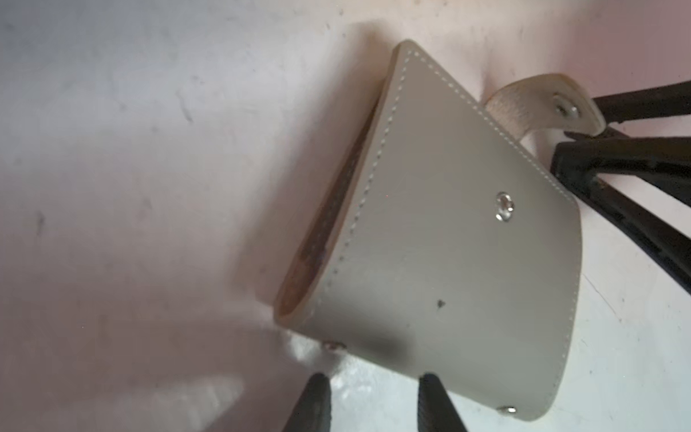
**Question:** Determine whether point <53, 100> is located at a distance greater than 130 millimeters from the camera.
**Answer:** No

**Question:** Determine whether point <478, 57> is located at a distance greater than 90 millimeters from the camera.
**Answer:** Yes

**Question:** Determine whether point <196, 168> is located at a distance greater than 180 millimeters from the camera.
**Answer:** No

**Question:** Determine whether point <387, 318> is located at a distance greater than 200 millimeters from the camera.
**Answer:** No

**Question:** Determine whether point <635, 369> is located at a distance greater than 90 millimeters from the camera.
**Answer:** Yes

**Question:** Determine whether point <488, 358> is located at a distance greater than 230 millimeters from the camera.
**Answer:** No

